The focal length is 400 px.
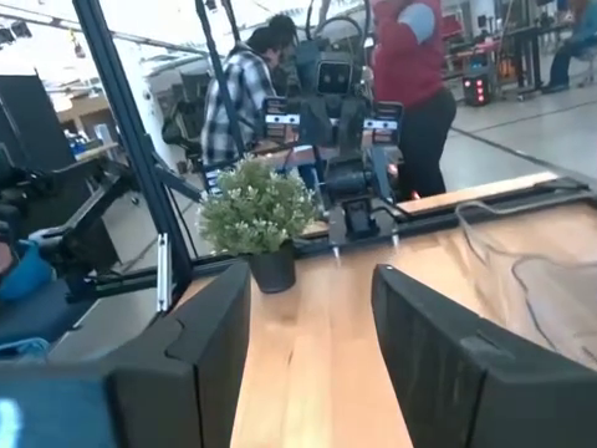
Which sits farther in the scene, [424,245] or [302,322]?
[424,245]

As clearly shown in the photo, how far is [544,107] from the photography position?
16.491ft

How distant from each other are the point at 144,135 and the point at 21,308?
1.580 m

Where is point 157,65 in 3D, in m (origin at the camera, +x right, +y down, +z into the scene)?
(-1.474, -1.654, 4.099)

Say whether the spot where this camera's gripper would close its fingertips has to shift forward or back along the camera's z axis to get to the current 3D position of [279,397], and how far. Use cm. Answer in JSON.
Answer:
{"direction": "forward", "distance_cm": 33.5}

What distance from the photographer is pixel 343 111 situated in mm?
524

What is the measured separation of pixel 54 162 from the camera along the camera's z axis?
10.534 ft

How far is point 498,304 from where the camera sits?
1.651 ft

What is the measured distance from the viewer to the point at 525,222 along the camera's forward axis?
690 millimetres

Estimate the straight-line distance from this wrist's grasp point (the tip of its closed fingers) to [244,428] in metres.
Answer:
0.366

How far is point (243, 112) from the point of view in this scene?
2075 mm

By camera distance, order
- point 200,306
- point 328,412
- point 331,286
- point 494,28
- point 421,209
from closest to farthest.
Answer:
1. point 200,306
2. point 328,412
3. point 331,286
4. point 421,209
5. point 494,28

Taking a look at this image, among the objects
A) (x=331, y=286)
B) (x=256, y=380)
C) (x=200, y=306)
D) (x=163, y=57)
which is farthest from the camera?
(x=163, y=57)

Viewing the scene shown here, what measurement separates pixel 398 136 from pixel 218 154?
176.0cm

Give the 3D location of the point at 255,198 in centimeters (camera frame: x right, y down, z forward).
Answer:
(-6.3, -3.7, 58.8)

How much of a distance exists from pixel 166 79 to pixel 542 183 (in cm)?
409.9

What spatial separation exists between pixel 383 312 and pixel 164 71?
14.972ft

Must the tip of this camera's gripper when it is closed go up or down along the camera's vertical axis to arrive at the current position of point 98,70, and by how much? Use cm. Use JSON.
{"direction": "up", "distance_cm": 29.2}

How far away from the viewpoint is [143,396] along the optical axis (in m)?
0.038

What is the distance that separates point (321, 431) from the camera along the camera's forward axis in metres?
0.388

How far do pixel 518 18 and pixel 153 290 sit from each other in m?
5.611

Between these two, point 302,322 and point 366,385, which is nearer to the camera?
point 366,385

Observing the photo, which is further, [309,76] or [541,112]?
[541,112]

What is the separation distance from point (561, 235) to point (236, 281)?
66.3 cm

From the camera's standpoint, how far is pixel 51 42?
379.7 centimetres

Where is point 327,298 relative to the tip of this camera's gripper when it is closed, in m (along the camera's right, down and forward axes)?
(0.040, 0.095, 0.512)

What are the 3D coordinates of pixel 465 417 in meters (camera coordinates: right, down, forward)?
(0.027, 0.031, 0.066)
